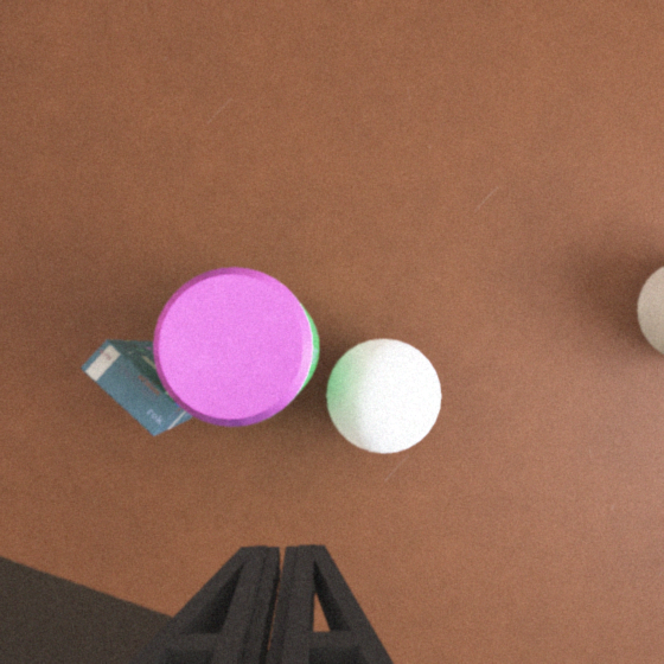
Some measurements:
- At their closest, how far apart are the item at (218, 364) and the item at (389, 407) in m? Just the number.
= 0.011
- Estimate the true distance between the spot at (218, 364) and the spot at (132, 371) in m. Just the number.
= 0.063
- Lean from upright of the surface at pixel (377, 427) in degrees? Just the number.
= 61
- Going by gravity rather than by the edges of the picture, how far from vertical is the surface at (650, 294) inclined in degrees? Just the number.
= 3
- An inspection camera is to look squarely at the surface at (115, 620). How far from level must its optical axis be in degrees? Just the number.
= 0
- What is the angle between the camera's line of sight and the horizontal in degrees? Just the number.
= 88
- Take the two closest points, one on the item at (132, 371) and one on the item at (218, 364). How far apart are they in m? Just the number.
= 0.009
